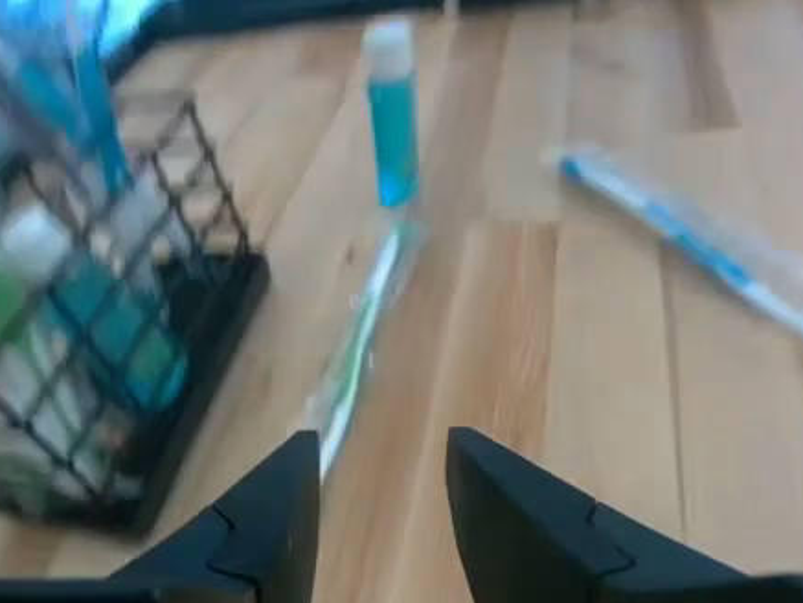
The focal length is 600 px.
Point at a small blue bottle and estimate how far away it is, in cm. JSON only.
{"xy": [390, 34], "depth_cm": 27.3}
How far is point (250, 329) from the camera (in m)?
0.293
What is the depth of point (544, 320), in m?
0.257
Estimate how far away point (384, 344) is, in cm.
26.8
